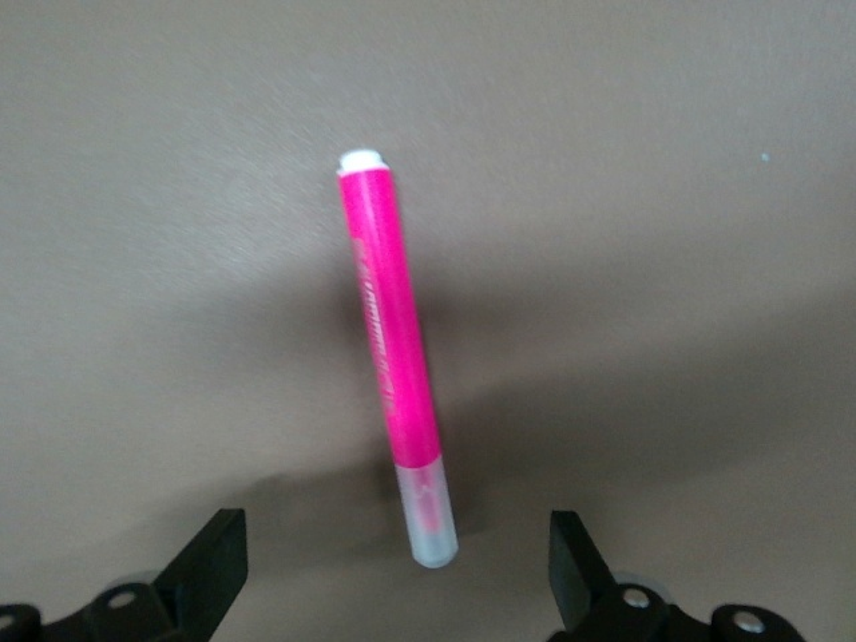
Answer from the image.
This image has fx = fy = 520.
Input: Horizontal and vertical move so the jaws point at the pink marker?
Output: 0.001 metres to the left and 0.053 metres up should do it.
